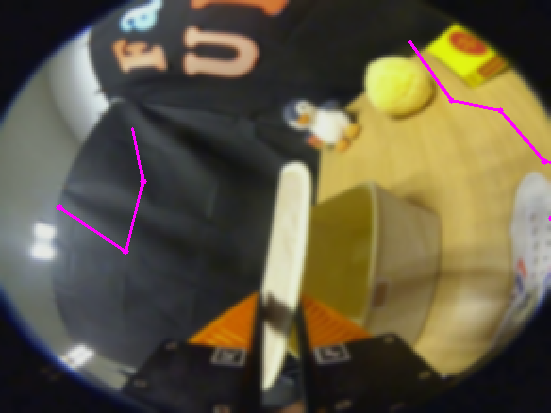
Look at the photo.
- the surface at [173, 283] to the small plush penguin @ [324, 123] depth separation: 27.1 cm
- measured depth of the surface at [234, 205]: 93.6 cm
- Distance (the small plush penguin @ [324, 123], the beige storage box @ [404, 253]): 45.2 cm
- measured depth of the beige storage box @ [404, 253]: 18.3 cm
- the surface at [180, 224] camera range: 84.0 cm
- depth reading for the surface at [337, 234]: 38.6 cm
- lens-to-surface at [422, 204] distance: 28.8 cm
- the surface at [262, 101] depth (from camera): 81.1 cm
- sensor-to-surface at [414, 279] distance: 18.3 cm
